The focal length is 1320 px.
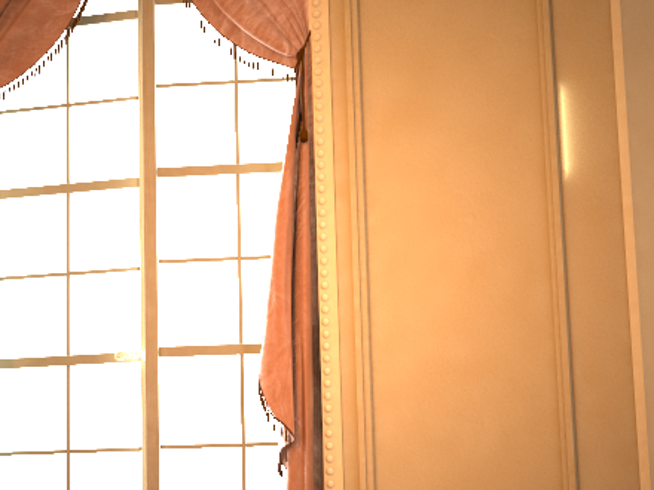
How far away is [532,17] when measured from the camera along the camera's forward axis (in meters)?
3.92

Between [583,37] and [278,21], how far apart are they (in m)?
1.08

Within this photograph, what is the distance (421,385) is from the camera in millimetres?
3959

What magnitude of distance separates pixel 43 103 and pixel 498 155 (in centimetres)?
180

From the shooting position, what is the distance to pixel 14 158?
481 centimetres

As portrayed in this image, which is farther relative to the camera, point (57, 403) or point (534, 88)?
point (57, 403)

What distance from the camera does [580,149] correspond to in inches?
148

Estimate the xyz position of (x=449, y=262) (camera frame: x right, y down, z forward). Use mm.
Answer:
(367, 52, 3969)

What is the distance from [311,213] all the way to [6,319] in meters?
1.23

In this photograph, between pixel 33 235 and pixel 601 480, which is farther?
pixel 33 235

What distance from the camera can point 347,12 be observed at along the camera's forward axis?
4.26m

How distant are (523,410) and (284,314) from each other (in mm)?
817

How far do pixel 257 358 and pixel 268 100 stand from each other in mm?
896

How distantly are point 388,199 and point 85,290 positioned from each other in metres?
1.22

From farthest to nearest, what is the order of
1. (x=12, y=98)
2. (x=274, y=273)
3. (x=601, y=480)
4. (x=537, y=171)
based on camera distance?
(x=12, y=98) → (x=274, y=273) → (x=537, y=171) → (x=601, y=480)

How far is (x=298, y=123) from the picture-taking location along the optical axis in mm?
4317

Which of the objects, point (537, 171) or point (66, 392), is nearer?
point (537, 171)

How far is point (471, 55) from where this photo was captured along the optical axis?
403cm

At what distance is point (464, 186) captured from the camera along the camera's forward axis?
398 centimetres

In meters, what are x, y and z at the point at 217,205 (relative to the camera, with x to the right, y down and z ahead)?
(-0.37, -0.13, 4.51)

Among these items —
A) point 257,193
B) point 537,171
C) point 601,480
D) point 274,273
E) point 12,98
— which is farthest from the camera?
point 12,98

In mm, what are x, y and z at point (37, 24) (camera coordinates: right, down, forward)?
(-1009, -769, 4605)

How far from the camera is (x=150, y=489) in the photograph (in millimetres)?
4331
